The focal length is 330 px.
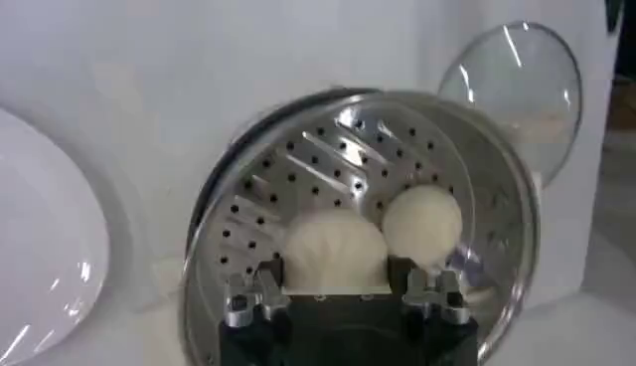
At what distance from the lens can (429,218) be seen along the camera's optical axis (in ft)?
0.927

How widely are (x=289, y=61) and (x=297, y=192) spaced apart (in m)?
0.193

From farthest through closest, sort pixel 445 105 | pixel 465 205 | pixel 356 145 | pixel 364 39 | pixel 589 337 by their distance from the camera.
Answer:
pixel 589 337
pixel 364 39
pixel 465 205
pixel 356 145
pixel 445 105

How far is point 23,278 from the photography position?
0.362 metres

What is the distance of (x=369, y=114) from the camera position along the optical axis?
0.282 m

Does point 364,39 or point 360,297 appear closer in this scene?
point 360,297

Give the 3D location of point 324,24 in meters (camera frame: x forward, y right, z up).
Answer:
(0.394, 0.005, 0.199)

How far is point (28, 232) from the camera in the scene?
35.1 centimetres

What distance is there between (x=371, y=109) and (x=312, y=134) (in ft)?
0.183

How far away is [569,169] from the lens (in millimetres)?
584

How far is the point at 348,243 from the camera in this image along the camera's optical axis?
18.5 cm

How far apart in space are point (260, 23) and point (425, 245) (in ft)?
0.991

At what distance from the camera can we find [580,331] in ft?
1.886

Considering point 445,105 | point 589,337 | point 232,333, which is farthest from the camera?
point 589,337

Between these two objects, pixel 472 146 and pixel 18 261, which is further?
pixel 18 261

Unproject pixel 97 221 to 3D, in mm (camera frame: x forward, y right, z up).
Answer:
(353, -245, -37)

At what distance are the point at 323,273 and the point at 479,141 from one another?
17.4 centimetres

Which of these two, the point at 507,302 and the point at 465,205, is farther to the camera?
the point at 465,205

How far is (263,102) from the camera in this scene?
1.300 ft

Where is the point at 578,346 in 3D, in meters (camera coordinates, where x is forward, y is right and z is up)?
(0.548, 0.443, -0.271)

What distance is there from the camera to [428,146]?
310 millimetres

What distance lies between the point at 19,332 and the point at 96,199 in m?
0.189

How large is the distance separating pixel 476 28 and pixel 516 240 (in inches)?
12.68
